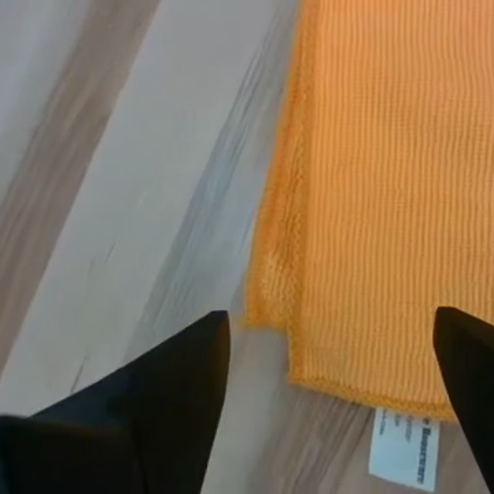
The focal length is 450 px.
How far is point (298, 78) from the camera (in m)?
0.16
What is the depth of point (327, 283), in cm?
15.3
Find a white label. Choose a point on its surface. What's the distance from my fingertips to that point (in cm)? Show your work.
Where the fingertips would meet: pixel (329, 329), depth: about 11.0 cm
White label: pixel (408, 446), depth: about 14.6 cm
Ahead = object depth - fingertip depth = 14.6 - 11.0 = 3.6 cm
Right of the fingertips: about 2.9 cm
Down from the fingertips: about 4.5 cm
Distance = sqrt(ahead^2 + right^2 + down^2) = sqrt(3.6^2 + 2.9^2 + 4.5^2) = 6.5 cm
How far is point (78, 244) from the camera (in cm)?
16.9
